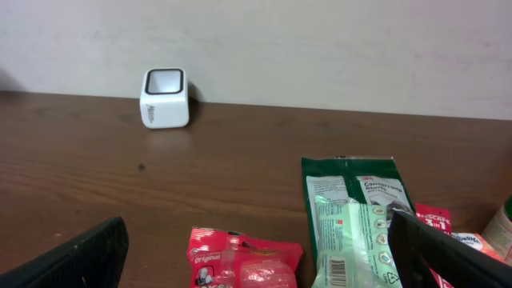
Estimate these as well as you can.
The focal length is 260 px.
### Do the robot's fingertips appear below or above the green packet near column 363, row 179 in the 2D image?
Below.

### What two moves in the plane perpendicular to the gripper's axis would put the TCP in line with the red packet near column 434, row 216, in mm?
Right by 192 millimetres; down by 114 millimetres.

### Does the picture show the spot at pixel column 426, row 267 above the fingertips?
No.

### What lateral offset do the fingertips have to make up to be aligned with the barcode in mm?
Right by 76 millimetres.

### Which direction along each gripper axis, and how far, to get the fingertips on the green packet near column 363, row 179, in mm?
Right by 149 millimetres; down by 122 millimetres; forward by 231 millimetres.

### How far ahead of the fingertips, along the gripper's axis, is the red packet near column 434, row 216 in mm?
Approx. 147 millimetres.

